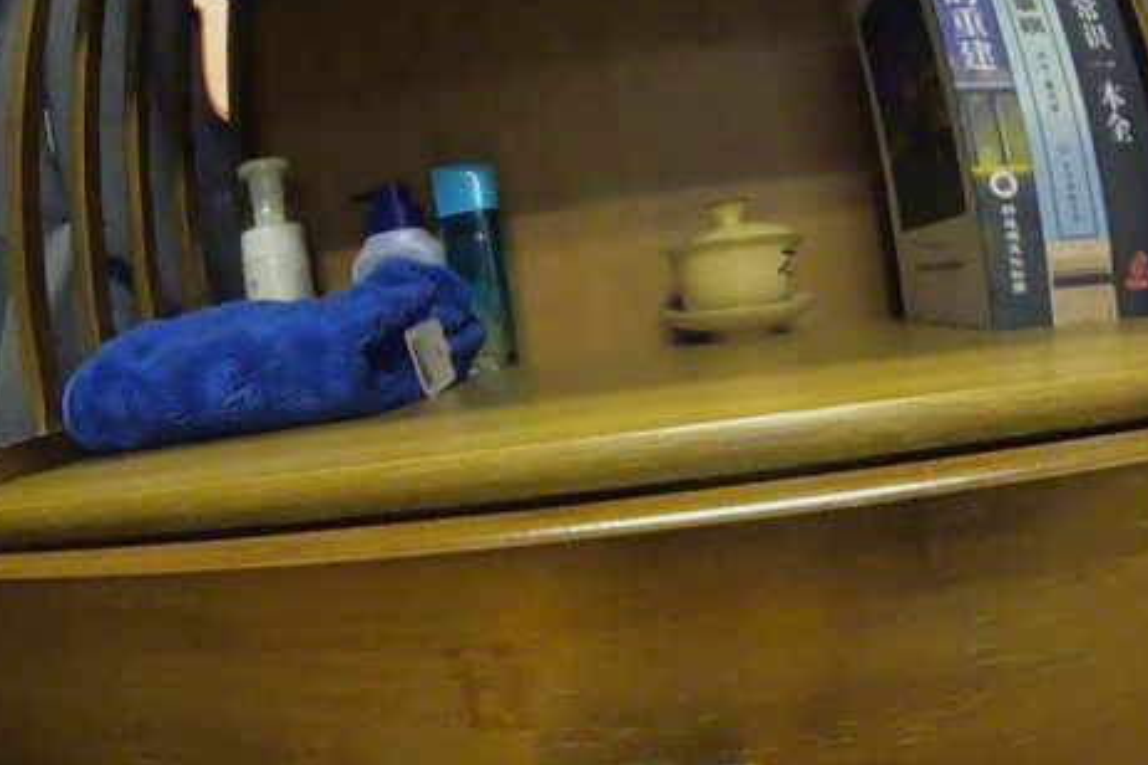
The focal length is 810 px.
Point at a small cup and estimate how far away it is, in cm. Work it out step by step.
Position in the image: (734, 264)
Edges: (667, 254), (796, 254)
Size in the image = 796 − 667 = 129 px
Actual size ≈ 7.4 cm
Depth = focal length × actual size / size in the image = 810 × 7.4 / 129 = 46.5 cm
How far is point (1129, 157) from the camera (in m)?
0.317
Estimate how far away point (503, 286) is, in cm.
50.4
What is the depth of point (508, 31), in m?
0.515
